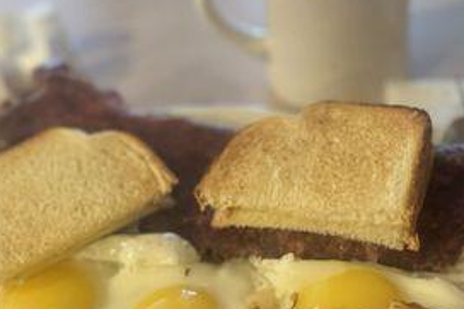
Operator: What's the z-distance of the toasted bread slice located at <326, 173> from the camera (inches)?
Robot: The toasted bread slice located at <326, 173> is at a depth of 19.6 inches.
